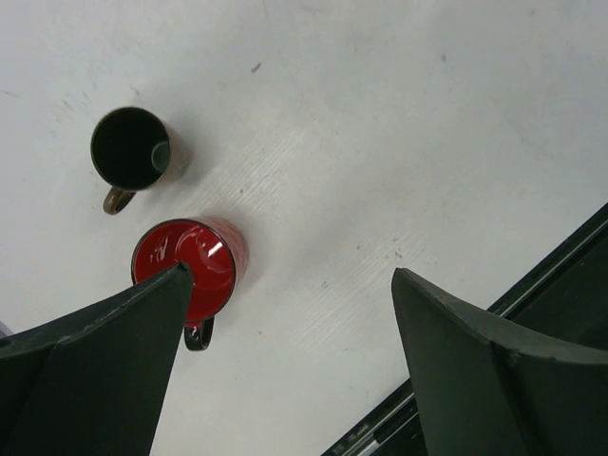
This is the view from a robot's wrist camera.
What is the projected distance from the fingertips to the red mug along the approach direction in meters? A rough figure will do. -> around 0.13 m
